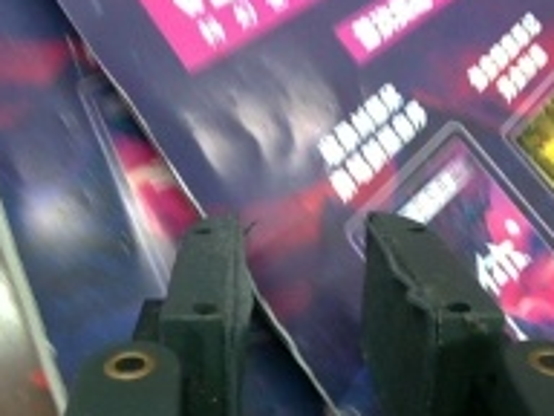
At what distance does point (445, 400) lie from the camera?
2.91 inches

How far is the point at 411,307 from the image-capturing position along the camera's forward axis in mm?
78

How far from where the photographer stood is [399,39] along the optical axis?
13.6 centimetres

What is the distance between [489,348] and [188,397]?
0.114 feet

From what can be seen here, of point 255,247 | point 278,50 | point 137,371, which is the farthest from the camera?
point 278,50

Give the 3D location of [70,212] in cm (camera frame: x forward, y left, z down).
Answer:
(10.9, 3.6, 0.1)

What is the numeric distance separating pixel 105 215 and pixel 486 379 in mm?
70

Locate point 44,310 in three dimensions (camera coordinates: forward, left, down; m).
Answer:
(0.099, 0.038, 0.017)

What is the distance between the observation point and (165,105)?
4.74 inches

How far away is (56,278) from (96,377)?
42 mm

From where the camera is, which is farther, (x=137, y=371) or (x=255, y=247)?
(x=255, y=247)

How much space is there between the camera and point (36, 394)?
105mm

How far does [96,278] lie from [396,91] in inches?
2.68

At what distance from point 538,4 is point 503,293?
0.088m

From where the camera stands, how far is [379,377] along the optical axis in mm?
89

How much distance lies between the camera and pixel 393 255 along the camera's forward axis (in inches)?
3.42

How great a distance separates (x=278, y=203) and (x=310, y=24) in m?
0.046

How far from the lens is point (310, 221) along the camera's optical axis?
0.102 meters

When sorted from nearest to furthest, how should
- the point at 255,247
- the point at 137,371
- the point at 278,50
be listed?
the point at 137,371 < the point at 255,247 < the point at 278,50

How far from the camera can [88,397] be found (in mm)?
62

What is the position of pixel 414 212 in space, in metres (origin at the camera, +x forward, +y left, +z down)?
(0.109, -0.024, 0.001)

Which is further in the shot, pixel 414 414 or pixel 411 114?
pixel 411 114

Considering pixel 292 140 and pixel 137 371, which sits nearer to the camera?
pixel 137 371
